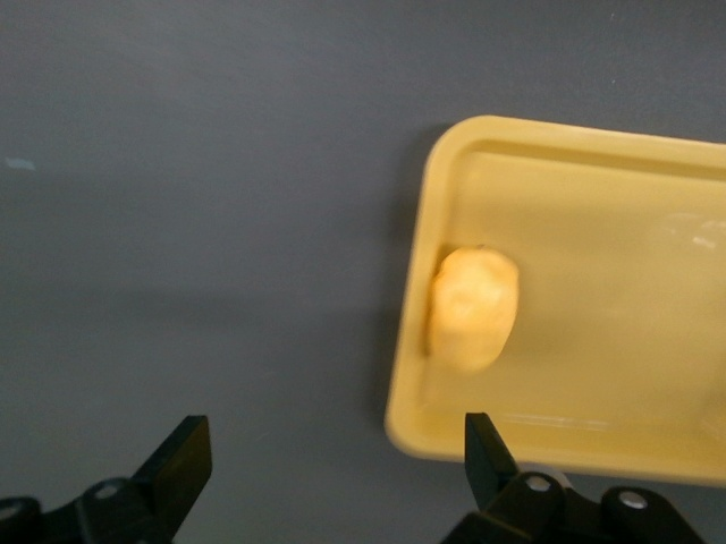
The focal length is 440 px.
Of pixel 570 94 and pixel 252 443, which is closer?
pixel 570 94

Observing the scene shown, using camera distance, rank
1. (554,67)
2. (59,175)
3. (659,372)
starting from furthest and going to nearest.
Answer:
(659,372) → (59,175) → (554,67)

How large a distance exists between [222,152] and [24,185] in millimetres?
151

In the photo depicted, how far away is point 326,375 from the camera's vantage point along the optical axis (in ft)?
1.211

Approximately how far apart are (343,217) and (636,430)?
314 mm

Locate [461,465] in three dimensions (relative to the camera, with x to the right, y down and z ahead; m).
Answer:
(0.087, 0.173, 0.401)

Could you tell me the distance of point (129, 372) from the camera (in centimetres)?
37.2

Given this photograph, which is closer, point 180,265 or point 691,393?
point 180,265

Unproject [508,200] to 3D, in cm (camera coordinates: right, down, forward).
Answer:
(10.1, -5.5, 31.2)

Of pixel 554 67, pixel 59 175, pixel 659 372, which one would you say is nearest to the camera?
pixel 554 67

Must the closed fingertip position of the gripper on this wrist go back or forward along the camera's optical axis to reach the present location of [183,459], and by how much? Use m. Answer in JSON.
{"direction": "back", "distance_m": 0.036}

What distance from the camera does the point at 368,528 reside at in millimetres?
430

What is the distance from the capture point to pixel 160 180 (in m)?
0.315

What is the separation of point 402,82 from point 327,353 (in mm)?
212

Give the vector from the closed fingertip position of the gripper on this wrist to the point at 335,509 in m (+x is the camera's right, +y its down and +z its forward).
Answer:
(-0.020, 0.162, 0.257)

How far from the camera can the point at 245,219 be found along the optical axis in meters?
0.324

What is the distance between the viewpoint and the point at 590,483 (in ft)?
1.307

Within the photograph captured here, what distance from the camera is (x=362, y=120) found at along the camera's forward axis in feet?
0.979

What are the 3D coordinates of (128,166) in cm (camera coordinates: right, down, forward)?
(-17.0, -7.9, 31.2)

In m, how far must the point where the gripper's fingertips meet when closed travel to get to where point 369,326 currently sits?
0.190

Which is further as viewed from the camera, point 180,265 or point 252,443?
point 252,443

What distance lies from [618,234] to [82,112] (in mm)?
389

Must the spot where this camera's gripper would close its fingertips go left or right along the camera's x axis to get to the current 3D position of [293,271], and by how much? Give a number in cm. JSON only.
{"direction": "left", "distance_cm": 4.6}

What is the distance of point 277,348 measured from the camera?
361 mm

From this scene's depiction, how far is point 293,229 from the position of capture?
0.326 metres

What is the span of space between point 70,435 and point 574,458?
0.442m

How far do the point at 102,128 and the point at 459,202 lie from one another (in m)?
0.255
